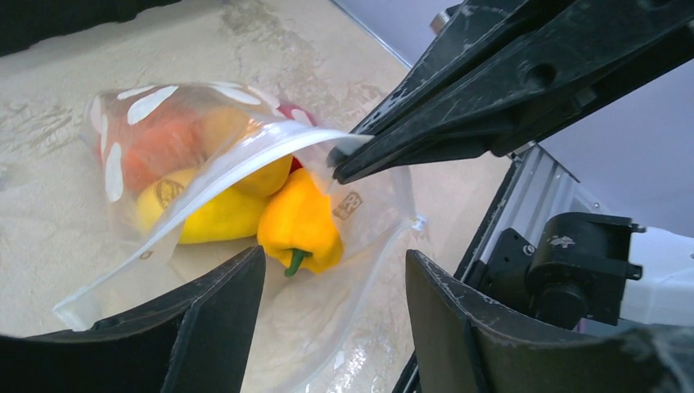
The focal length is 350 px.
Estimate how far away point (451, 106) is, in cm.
12.2
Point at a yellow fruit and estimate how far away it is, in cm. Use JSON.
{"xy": [208, 218], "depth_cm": 27.2}
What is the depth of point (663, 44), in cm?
11.5
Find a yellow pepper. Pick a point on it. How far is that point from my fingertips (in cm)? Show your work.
Where the fingertips would meet: at (333, 256), depth ≈ 14.8 cm
Yellow pepper: at (300, 220), depth ≈ 26.9 cm
Forward = object depth - fingertip depth = 26.9 - 14.8 = 12.1 cm
Right of the fingertips ≈ -3.1 cm
Down from the fingertips ≈ -0.7 cm
Distance = √(forward² + right² + down²) = √(12.1² + (-3.1)² + (-0.7)²) = 12.5 cm
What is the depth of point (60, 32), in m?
0.340
